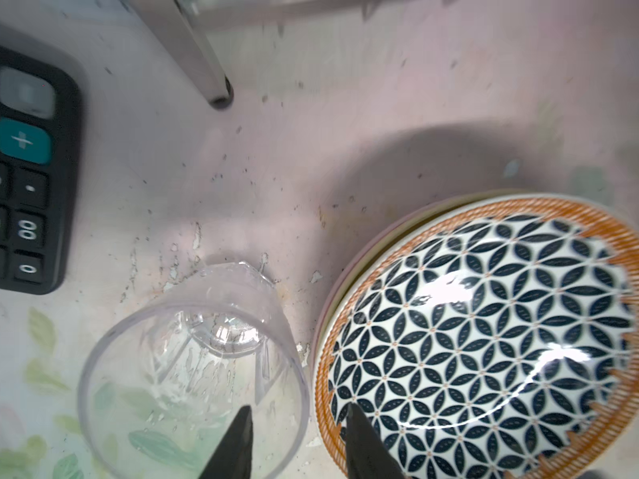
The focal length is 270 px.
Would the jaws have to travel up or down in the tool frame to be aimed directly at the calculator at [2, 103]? Up
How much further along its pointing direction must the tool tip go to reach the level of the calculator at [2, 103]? 92mm
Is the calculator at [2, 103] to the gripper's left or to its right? Left
